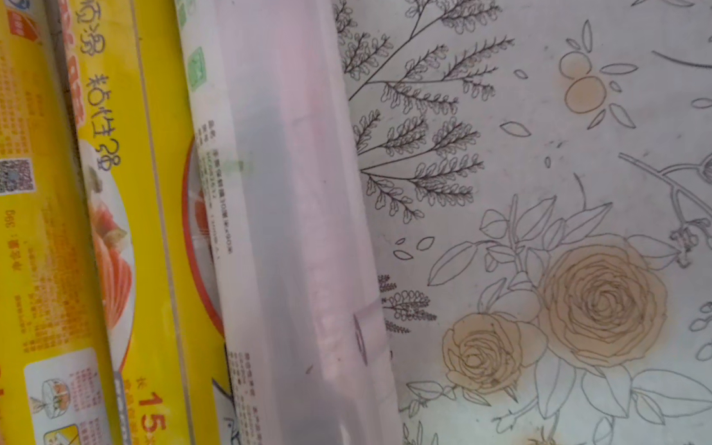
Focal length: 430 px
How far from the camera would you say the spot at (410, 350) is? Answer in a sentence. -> The spot at (410, 350) is at a depth of 15.2 cm.
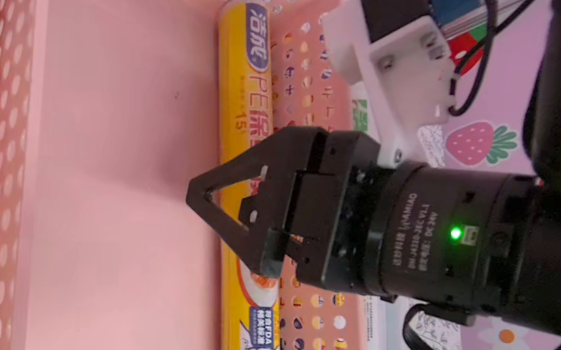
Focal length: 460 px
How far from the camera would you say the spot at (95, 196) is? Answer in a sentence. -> The spot at (95, 196) is at a depth of 26.7 cm.
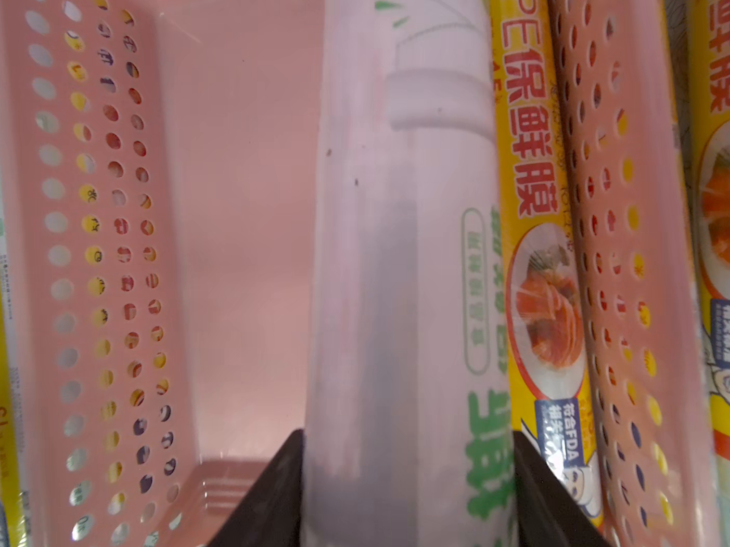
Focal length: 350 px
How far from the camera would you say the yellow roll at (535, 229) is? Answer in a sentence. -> The yellow roll at (535, 229) is at a depth of 14.3 cm.
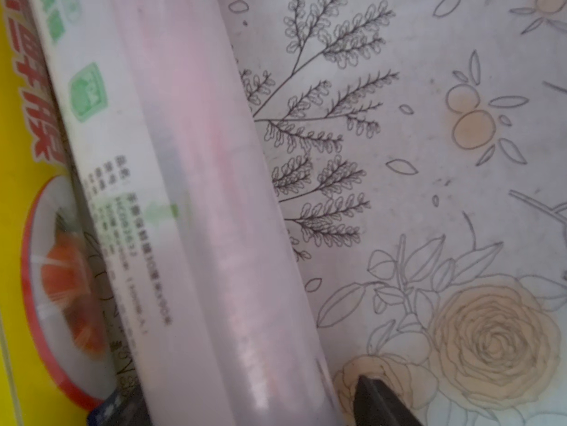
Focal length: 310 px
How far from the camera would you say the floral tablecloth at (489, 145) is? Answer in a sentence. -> The floral tablecloth at (489, 145) is at a depth of 10.3 cm.
